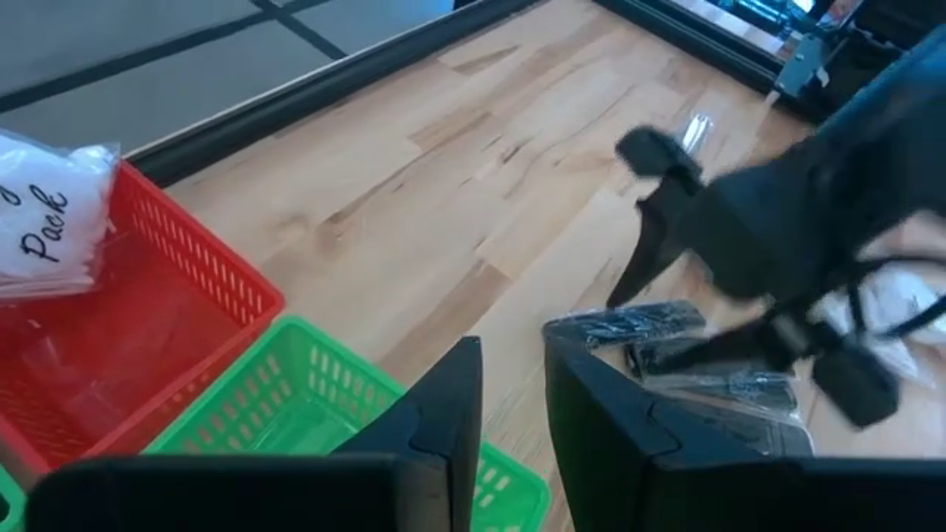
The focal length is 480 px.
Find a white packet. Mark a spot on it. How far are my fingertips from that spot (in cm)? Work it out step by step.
Where the fingertips would meet: at (520, 354), depth ≈ 11.0 cm
White packet: at (53, 207), depth ≈ 22.9 cm
Ahead = object depth - fingertip depth = 22.9 - 11.0 = 11.9 cm
Right of the fingertips ≈ -21.4 cm
Down from the fingertips ≈ -4.9 cm
Straight-line distance = √(ahead² + right² + down²) = √(11.9² + (-21.4)² + (-4.9)²) = 25.0 cm
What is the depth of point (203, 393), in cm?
20.6
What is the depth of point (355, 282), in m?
0.322
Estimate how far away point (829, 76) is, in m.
0.555
